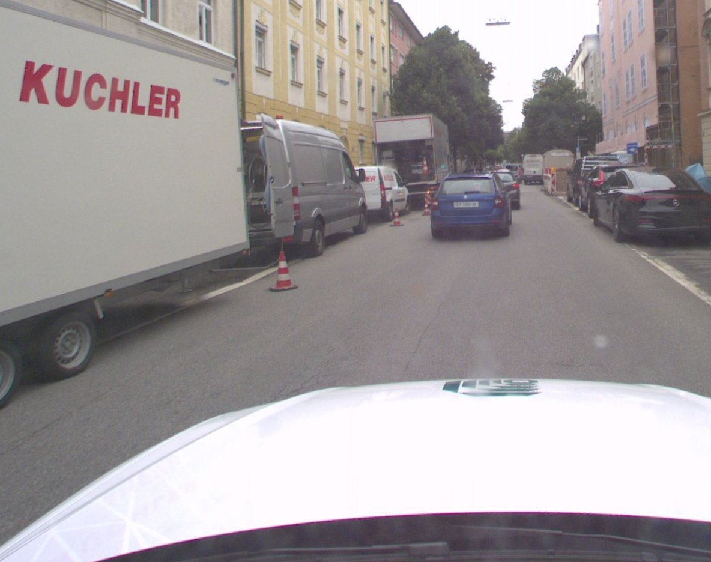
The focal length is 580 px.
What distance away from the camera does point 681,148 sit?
27712 millimetres

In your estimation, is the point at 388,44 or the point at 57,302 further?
the point at 388,44

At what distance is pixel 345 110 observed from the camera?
35.0 m

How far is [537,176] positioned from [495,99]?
30.1 feet

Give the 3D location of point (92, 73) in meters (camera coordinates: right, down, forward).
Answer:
(-2.24, -1.80, 5.41)

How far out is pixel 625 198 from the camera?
10452mm

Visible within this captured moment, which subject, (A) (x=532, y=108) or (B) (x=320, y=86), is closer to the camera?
(B) (x=320, y=86)

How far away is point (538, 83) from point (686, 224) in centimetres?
5025

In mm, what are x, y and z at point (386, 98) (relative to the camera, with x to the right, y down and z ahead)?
(2417, -14333, 45733)

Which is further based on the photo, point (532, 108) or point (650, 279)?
point (532, 108)

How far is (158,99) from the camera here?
6.21 metres

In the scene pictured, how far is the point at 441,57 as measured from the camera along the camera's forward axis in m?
41.7

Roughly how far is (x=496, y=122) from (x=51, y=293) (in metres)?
52.0

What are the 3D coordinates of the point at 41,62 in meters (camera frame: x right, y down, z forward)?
(-2.40, -1.70, 4.93)

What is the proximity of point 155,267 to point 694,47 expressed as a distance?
30.3 meters

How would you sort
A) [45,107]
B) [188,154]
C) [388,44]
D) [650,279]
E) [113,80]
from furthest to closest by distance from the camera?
[388,44] → [650,279] → [188,154] → [113,80] → [45,107]

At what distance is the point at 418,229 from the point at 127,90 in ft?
33.4

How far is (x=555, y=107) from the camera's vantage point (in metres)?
51.7

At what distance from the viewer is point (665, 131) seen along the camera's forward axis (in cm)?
3088

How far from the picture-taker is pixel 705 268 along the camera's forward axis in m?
7.82

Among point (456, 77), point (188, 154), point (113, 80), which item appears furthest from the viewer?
point (456, 77)

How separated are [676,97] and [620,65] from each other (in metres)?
9.68

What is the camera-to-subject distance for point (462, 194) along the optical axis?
39.0ft
